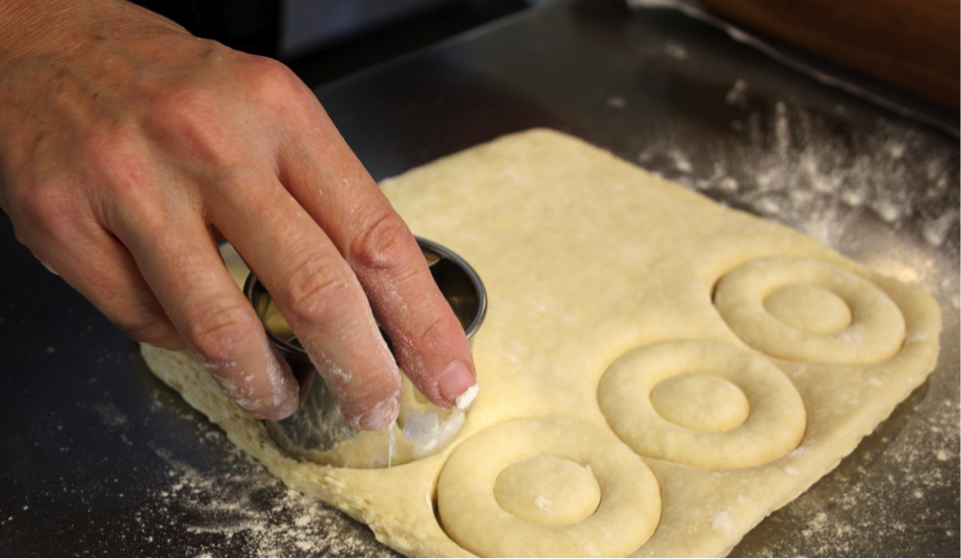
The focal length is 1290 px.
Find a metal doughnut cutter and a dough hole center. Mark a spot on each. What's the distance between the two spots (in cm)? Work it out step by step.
Metal doughnut cutter: at (314, 391), depth: about 40.9 cm
Dough hole center: at (547, 491), depth: about 41.2 cm
Gap in the image plane: about 8.0 cm
Depth gap = 41.2 - 40.9 = 0.3 cm
Straight-line distance = sqrt(gap in the image plane^2 + depth gap^2) = sqrt(8.0^2 + 0.3^2) = 8.0 cm
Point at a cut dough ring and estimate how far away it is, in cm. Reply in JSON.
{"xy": [692, 445], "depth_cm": 43.3}
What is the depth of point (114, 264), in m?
0.380
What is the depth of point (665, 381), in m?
0.462
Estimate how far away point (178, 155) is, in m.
0.366
